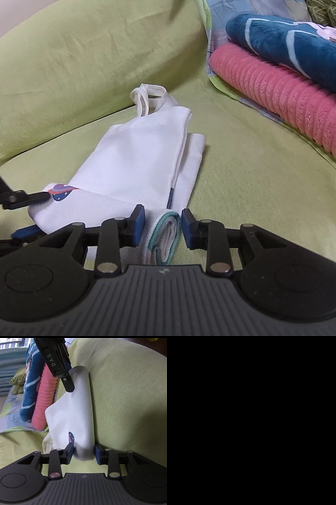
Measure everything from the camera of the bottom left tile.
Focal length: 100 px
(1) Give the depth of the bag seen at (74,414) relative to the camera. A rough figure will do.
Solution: Roughly 18 centimeters
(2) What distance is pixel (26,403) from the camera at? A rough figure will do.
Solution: Roughly 48 centimeters
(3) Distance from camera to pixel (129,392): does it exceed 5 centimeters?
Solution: Yes
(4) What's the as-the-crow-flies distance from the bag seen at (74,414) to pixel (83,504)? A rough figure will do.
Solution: Roughly 15 centimeters
